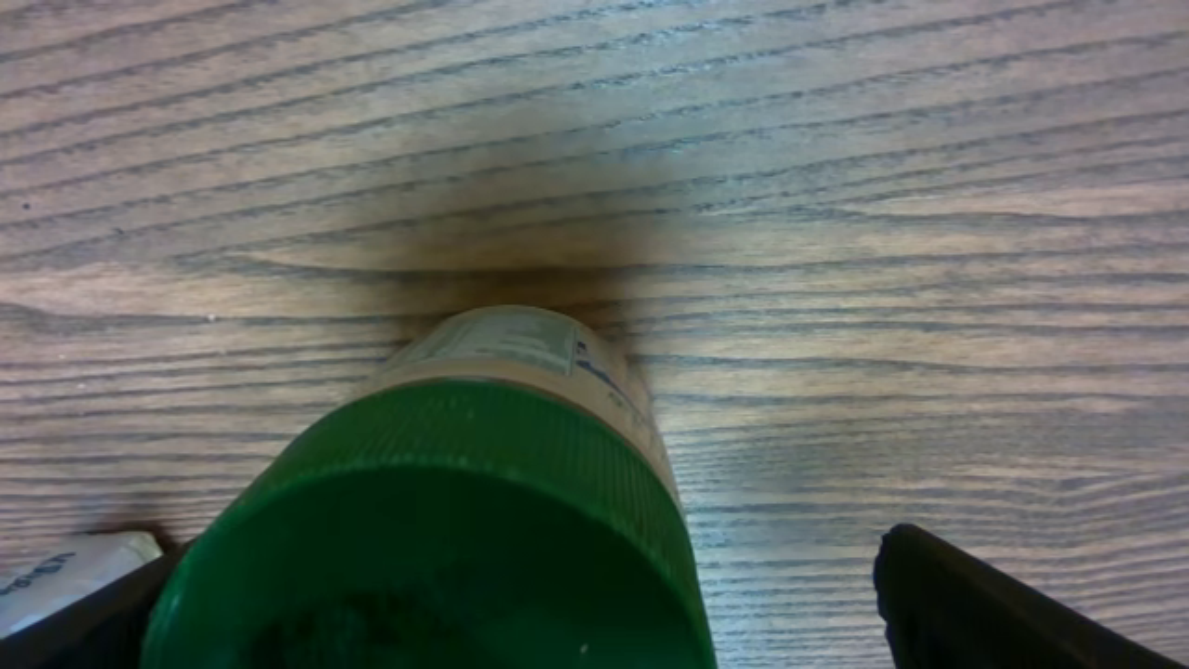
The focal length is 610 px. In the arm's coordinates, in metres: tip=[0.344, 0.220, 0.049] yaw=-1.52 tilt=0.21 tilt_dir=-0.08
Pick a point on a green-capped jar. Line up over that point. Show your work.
Green-capped jar: at (446, 539)
Spot straight below the gripper: (583, 424)
Gap right in the image ~ -0.015 m
Gap up in the image ~ 0.020 m (as if seen from straight overhead; perspective puts the point's pixel below the landing spot)
Image right, in the arm's axes = (cos(yaw), sin(yaw)) = (cos(-1.52), sin(-1.52)) = (0.051, -0.999)
Image up, in the arm's axes = (-sin(yaw), cos(yaw)) = (0.999, 0.051)
Move = gap right * image right + gap up * image up = -0.015 * (0.051, -0.999) + 0.020 * (0.999, 0.051) = (0.019, 0.016) m
New position = tip + move = (0.344, 0.220) + (0.019, 0.016) = (0.363, 0.236) m
Distance to move = sqrt(0.019**2 + 0.016**2) = 0.025 m
Already lined up (within 0.02 m)? 0.025 >= 0.02, so no
